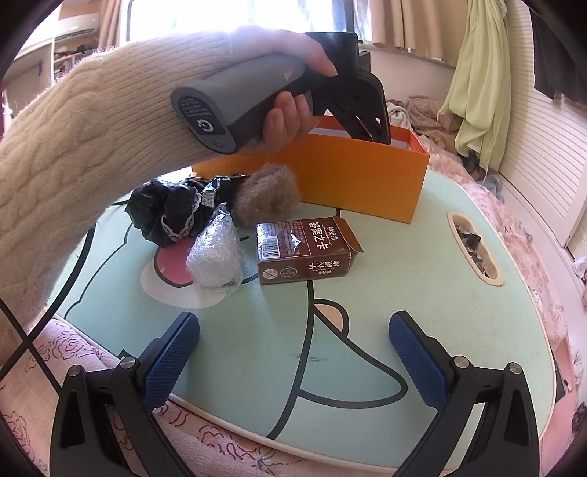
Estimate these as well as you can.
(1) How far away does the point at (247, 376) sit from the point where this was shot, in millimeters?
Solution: Roughly 102 millimeters
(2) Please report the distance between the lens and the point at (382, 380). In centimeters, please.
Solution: Roughly 9.6 centimeters
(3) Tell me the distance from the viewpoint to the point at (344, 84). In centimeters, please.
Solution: Roughly 12.6 centimeters
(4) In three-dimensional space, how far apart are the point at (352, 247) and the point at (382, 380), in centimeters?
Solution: Roughly 8.5 centimeters
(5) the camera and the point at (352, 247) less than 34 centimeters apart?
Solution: Yep
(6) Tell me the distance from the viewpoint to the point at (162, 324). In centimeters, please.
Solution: Roughly 12.3 centimeters
